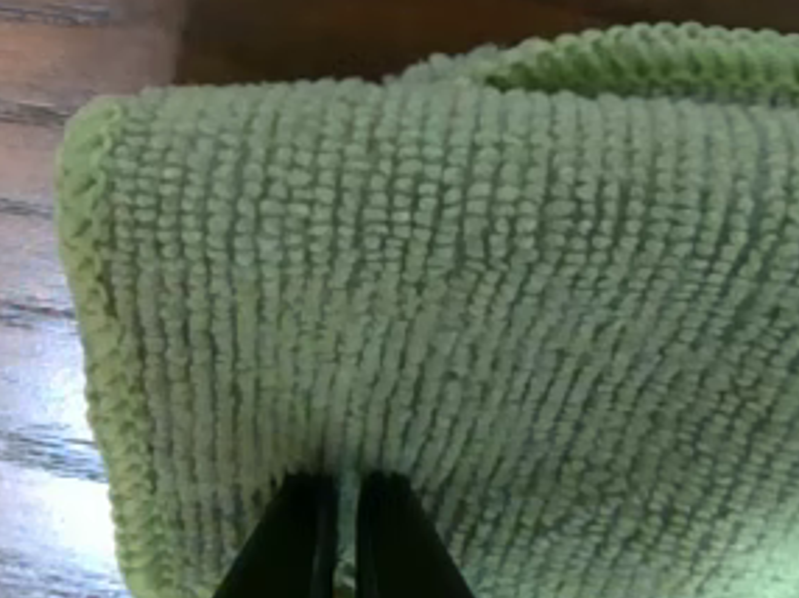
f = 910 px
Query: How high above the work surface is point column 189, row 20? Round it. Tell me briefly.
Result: It's 0 in up.
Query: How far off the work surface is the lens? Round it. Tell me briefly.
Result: The camera is at 4 in.
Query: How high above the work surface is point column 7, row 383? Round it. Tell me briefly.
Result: It's 0 in up.
